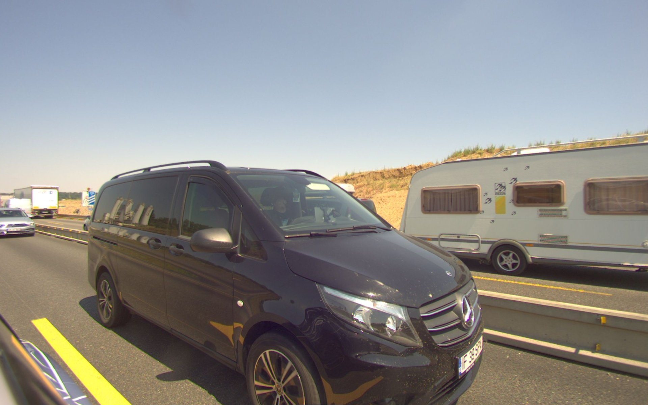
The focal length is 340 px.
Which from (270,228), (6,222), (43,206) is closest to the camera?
(270,228)

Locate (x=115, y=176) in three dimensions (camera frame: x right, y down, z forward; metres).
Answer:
(-2.62, -0.31, 4.34)

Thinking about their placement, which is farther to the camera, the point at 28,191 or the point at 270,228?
the point at 28,191

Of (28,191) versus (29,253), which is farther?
(28,191)

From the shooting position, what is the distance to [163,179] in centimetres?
385

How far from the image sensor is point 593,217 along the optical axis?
601cm

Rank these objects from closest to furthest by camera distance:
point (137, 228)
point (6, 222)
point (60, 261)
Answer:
point (137, 228) < point (60, 261) < point (6, 222)

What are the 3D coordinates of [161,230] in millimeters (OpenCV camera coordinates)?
(-2016, 363, 4305)

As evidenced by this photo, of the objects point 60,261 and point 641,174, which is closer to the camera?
point 641,174

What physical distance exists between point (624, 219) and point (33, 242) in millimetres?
19908

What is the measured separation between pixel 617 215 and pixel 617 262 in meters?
0.79

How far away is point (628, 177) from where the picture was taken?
5.70 metres

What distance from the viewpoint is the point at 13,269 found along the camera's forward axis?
8185 mm

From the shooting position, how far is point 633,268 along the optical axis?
18.6 ft

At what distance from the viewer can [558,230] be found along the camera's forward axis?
20.9 ft

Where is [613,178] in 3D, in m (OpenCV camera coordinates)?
(5.12, -0.39, 5.86)

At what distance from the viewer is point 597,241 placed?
19.7 ft

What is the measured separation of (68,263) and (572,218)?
11.8m

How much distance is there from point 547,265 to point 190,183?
664 centimetres

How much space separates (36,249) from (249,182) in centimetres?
1192

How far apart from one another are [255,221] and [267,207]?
84cm

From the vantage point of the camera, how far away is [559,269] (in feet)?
21.0

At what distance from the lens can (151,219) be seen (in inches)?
140
